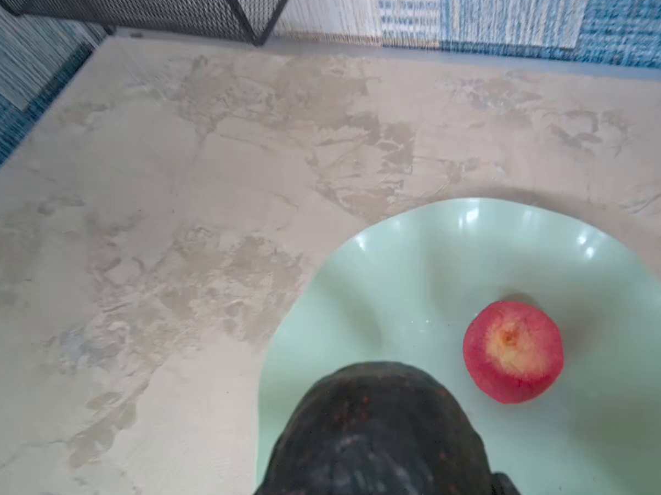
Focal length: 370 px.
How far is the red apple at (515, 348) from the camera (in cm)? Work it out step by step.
Real span ≈ 5.3 cm
Edge pixels: (478, 386), (548, 316)
Span in the image = √((548 − 478)² + (386 − 316)²) = 99 px
Distance from the camera = focal length × real span ÷ span in the image = 370 × 5.3 ÷ 99 = 19.8 cm
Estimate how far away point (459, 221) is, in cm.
23.1
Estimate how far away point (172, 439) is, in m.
0.269
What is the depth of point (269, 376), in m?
0.212
